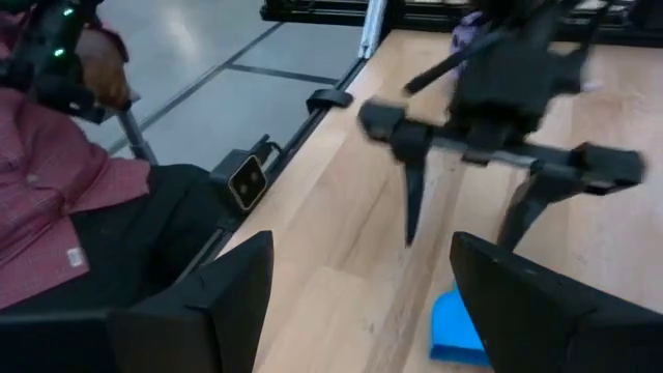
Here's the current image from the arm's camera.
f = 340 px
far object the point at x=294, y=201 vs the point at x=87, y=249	the point at x=87, y=249
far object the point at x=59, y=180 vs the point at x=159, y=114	the point at x=159, y=114
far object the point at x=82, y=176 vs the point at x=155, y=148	the point at x=155, y=148
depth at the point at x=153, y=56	262.9 cm
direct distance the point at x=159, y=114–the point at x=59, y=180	167.4 cm
